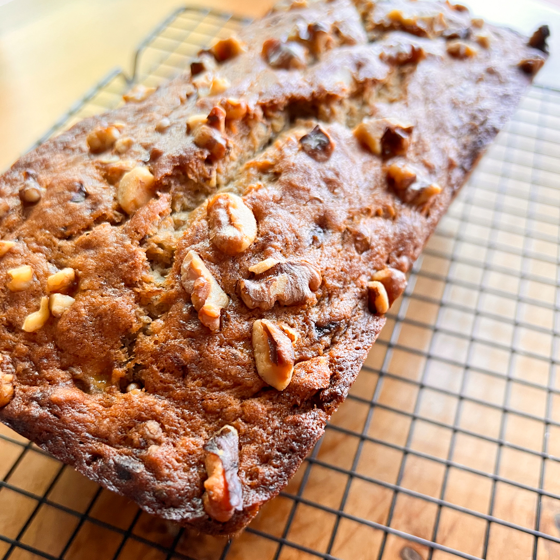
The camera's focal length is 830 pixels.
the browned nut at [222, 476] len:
0.022 m
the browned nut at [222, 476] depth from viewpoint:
0.189 m
